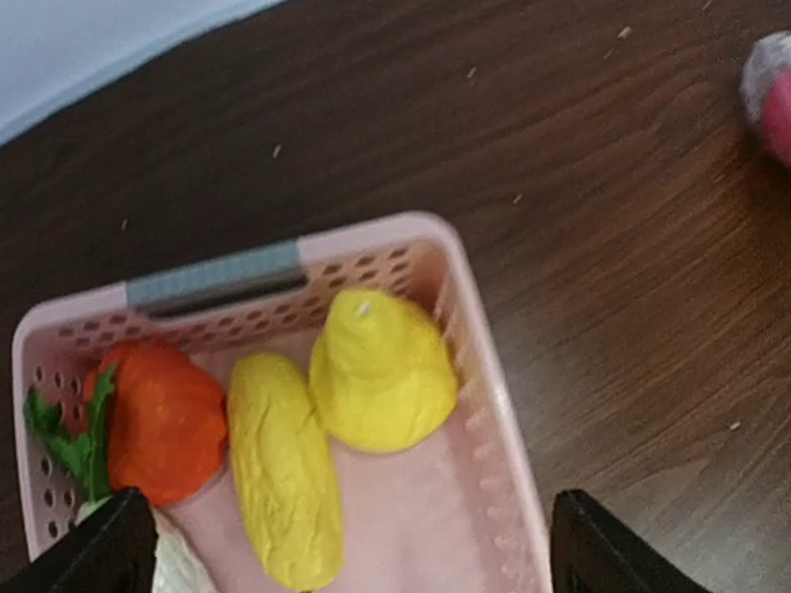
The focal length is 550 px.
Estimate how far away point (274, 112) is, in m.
0.37
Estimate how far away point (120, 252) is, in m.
0.33
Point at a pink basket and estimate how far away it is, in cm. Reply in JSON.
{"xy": [443, 521], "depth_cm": 25.0}
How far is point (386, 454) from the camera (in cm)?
26.7
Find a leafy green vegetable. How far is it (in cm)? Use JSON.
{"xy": [82, 455], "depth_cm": 21.8}
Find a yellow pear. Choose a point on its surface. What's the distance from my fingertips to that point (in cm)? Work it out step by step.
Where the fingertips would meet: pixel (352, 525), depth ≈ 9.3 cm
Yellow pear: pixel (383, 378), depth ≈ 21.9 cm
Ahead = object depth − fingertip depth = 21.9 − 9.3 = 12.6 cm
Right of the fingertips ≈ 1.4 cm
Down from the fingertips ≈ 0.4 cm
Straight-line distance = √(ahead² + right² + down²) = √(12.6² + 1.4² + 0.4²) = 12.7 cm
